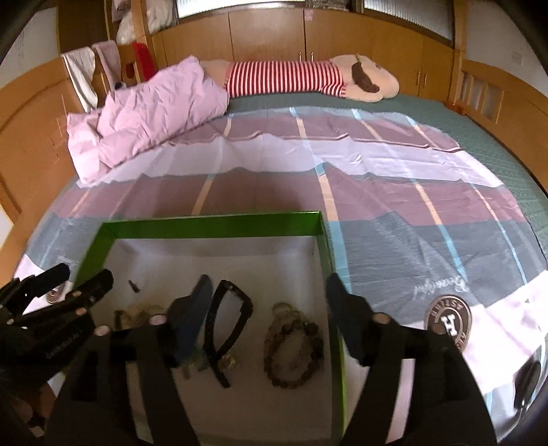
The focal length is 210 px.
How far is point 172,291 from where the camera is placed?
22.5cm

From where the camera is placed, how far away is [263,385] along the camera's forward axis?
0.152 m

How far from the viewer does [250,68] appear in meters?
0.749

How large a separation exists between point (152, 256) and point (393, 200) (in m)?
0.372

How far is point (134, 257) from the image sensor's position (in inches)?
10.01

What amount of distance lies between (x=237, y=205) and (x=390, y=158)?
1.106 feet

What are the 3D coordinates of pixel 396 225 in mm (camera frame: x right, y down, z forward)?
(170, 3, 250)

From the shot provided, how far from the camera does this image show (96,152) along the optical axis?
404 mm

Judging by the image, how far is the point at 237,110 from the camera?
2.110 feet

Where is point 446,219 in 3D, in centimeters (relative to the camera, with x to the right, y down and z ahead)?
(29.3, -0.7, 26.3)

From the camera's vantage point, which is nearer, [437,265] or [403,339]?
[403,339]

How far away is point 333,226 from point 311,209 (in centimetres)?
4.3

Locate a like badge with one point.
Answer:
(448,320)

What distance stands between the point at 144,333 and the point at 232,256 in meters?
0.181

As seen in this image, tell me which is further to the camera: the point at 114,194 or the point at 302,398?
the point at 114,194

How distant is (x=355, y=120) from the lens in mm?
534

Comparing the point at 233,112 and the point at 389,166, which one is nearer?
the point at 389,166

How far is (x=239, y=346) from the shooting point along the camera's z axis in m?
0.181
